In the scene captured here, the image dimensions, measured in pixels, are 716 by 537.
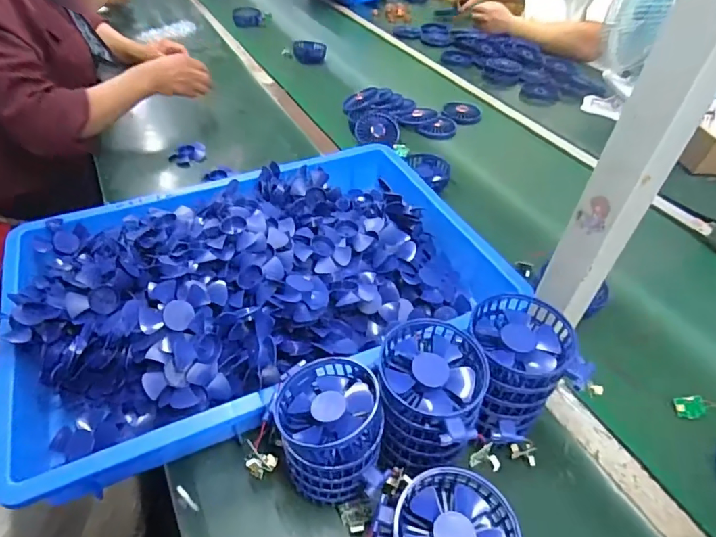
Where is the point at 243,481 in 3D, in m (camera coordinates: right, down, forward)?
(-0.115, 0.213, 0.451)

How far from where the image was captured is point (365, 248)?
1.908ft

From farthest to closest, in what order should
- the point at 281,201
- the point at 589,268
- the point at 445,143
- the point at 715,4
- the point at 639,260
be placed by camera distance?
the point at 445,143
the point at 639,260
the point at 281,201
the point at 589,268
the point at 715,4

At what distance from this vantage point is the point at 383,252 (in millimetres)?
577

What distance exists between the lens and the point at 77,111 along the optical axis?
2.485 feet

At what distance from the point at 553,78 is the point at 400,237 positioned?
763mm

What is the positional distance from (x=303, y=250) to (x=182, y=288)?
0.479 feet

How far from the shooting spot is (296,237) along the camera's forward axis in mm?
555

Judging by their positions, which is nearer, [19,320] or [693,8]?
[693,8]

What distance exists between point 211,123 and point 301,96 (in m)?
0.21

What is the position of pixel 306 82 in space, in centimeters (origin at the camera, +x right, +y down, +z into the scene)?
(-12.1, -43.0, 105.5)

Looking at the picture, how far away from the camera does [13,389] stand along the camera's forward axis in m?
0.43

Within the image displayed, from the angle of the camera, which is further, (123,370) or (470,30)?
(470,30)

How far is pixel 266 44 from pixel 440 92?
48.0 centimetres

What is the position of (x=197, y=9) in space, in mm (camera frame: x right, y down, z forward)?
(-484, -776, 1336)

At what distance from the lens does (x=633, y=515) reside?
45.2 cm

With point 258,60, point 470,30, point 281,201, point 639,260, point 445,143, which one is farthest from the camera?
point 470,30

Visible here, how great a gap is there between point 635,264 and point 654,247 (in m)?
0.04

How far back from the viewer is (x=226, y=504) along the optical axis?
437 mm

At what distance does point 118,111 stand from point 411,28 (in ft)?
2.75

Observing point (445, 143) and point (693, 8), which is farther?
point (445, 143)

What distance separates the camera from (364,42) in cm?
121.9

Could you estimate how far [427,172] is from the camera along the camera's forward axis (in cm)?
82.6
